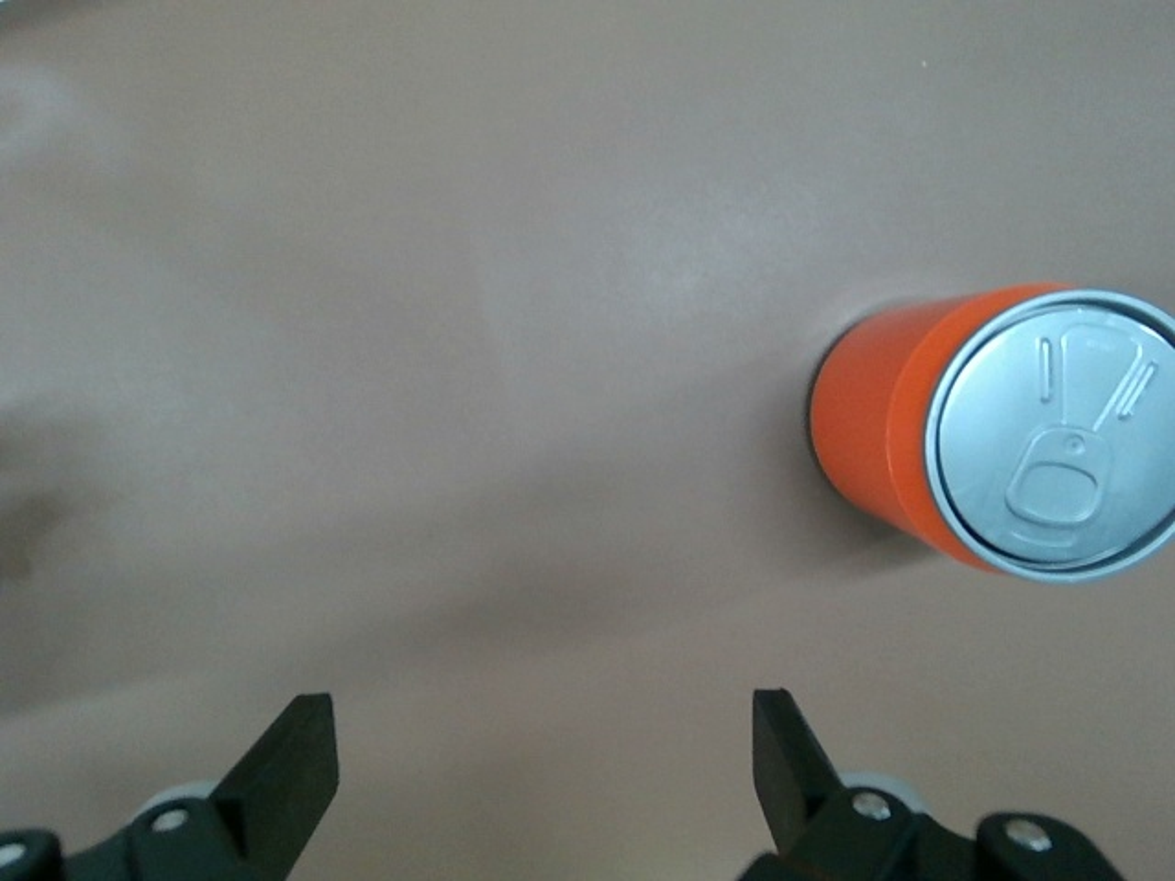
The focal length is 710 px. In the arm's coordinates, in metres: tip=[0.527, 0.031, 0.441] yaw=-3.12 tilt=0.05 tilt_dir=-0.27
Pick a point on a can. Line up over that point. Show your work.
Can: pixel (997, 423)
Going straight down, the gripper lands at: (600, 459)
Offset right in the picture ≈ 0.229 m
Offset up in the picture ≈ 0.044 m
Picture right, in the arm's axes = (cos(yaw), sin(yaw)) = (cos(-3.12), sin(-3.12)) = (-1.000, -0.022)
Picture up, in the arm's axes = (-sin(yaw), cos(yaw)) = (0.022, -1.000)
Move = offset right × picture right + offset up × picture up = 0.229 × (-1.000, -0.022) + 0.044 × (0.022, -1.000) = (-0.228, -0.049) m
Target = tip + move = (0.527, 0.031) + (-0.228, -0.049) = (0.299, -0.018) m
Distance to move = √((-0.228)² + (-0.049)²) = 0.233 m
Lined up already (within 0.02 m)? 0.233 ≥ 0.02, so no
